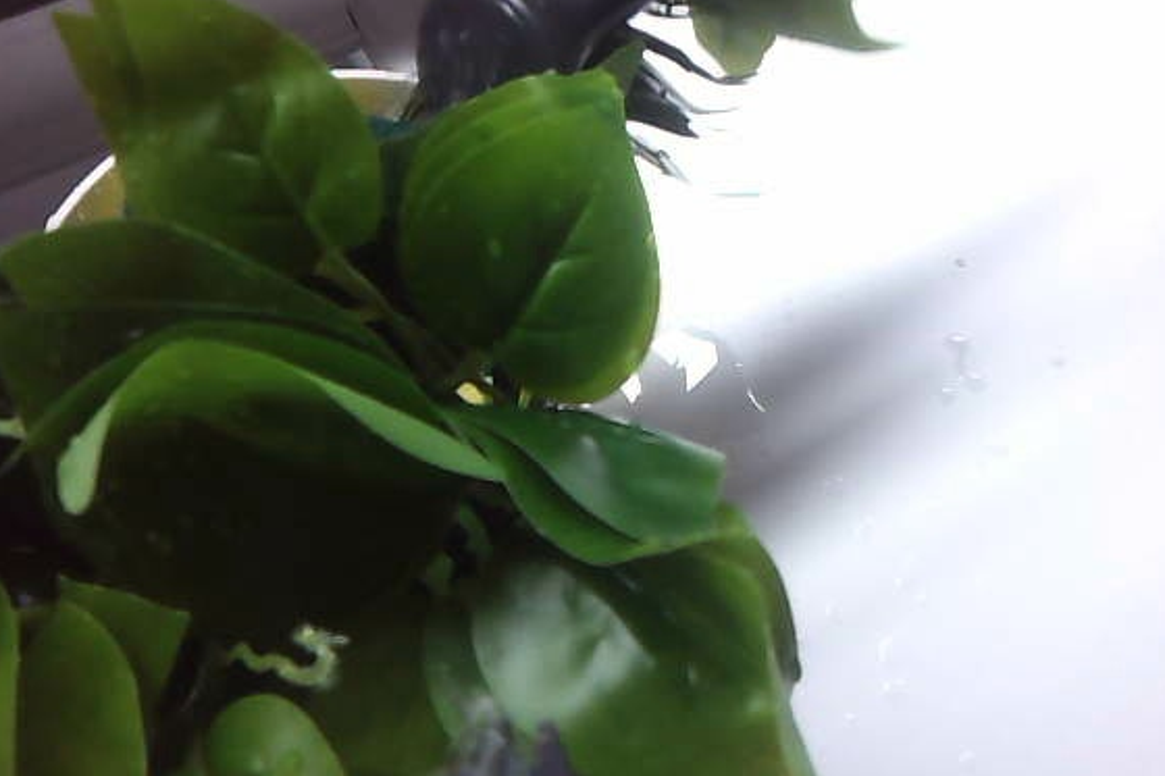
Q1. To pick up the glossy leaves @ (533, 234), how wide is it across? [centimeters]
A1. 4.2 cm

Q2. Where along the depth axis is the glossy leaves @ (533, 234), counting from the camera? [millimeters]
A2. 150 mm

